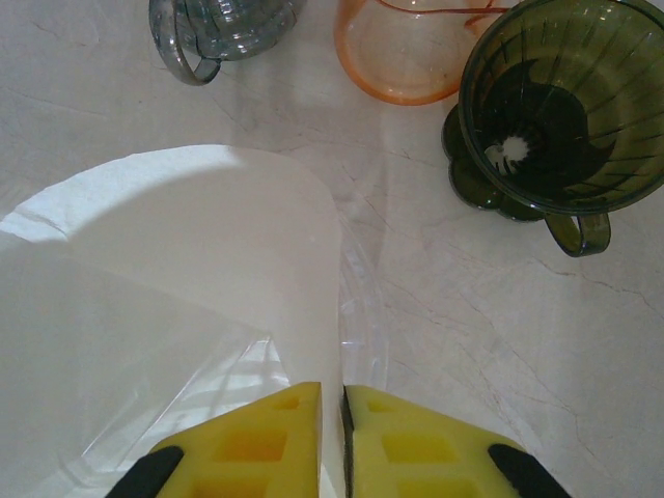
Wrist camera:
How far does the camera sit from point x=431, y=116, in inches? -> 10.8in
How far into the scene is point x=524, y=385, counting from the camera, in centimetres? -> 25.9cm
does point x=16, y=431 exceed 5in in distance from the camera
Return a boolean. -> True
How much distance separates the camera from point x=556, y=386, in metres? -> 0.257m
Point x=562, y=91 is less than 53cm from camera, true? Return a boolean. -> True
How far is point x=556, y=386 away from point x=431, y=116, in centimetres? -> 19.3cm
